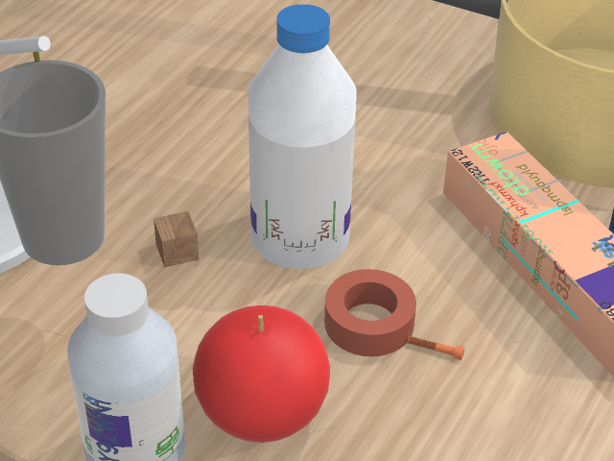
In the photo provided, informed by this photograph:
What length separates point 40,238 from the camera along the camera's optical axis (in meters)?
0.68

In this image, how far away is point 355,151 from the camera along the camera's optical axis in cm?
87.7

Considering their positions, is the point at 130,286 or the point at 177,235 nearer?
the point at 130,286

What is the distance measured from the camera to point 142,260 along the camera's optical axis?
2.601ft

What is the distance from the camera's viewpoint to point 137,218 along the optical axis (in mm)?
822

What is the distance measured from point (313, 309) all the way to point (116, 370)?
18.5 centimetres

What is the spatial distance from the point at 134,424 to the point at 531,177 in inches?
12.44

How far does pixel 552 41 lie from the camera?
95.7 cm

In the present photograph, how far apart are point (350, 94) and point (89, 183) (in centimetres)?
16.4

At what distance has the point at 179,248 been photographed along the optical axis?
782mm

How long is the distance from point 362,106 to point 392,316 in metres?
0.23

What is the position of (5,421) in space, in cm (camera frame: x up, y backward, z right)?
(-10.6, -69.7, -16.9)

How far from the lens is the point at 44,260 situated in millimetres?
691

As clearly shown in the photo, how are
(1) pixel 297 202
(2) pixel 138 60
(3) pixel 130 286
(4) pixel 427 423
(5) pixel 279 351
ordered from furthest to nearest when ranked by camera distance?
(2) pixel 138 60 > (1) pixel 297 202 > (4) pixel 427 423 > (5) pixel 279 351 > (3) pixel 130 286

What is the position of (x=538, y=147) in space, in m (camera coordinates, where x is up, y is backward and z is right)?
(0.057, -0.856, 0.159)

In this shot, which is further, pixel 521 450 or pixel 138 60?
pixel 138 60

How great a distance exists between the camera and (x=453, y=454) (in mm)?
684

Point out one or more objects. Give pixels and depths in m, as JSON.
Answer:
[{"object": "bolt", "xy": [437, 347], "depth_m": 0.734}]
